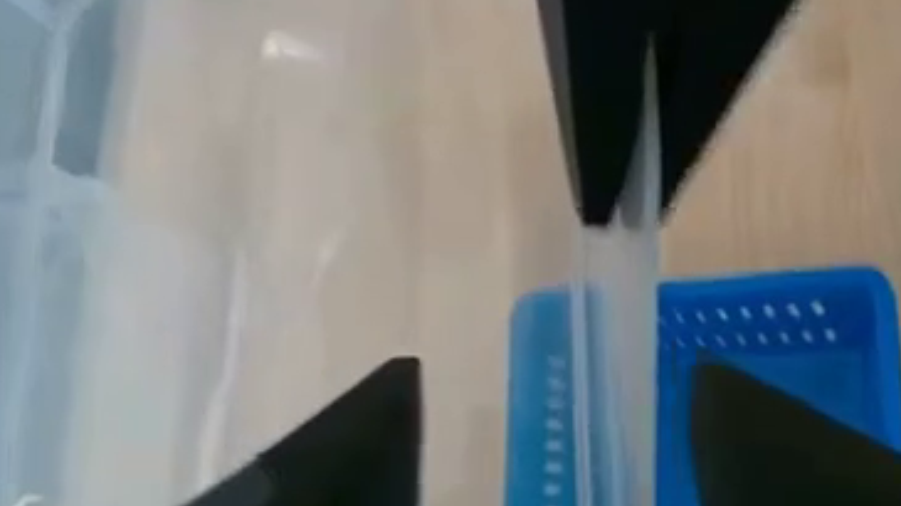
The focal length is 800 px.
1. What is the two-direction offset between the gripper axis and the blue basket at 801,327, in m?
0.087 meters to the right; 0.047 meters down
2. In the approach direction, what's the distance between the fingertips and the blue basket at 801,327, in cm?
13.0 centimeters
